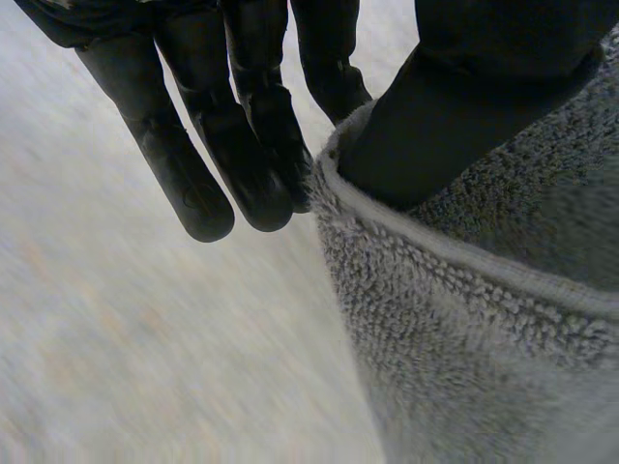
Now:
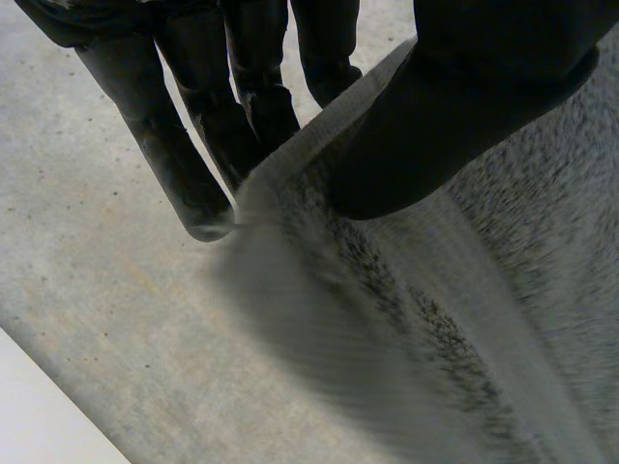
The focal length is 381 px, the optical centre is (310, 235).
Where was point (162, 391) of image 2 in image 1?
[14, 395]
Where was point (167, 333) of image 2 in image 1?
[43, 326]
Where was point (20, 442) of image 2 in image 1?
out of view
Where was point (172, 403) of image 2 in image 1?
[23, 412]
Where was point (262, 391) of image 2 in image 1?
[138, 418]
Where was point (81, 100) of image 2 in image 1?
[22, 42]
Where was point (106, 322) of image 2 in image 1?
out of view
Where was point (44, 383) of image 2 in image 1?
out of view
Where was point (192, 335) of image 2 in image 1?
[73, 334]
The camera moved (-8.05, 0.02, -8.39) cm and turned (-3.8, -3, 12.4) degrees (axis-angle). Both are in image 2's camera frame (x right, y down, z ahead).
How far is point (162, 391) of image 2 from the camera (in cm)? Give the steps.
Same point in image 1: (14, 395)
Lens distortion: small
Without the rotation = (14, 395) rotated by (3.8, 3, -12.4) degrees = (88, 415)
Parallax in x = 88 - 162 = -74 px
Pixels from centre = 88 - 310 = -222 px
Depth = (focal length * move right - pixels from centre * move ahead) / parallax = (381 * (-8.05) - (-222) * (-8.39)) / (-74) = (-3067.05 - 1862.58) / (-74) = -4929.63 / (-74) = 66.6 cm
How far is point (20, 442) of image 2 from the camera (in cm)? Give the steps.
Same point in image 1: out of view, so can't triangulate
Estimated depth: about 56.6 cm
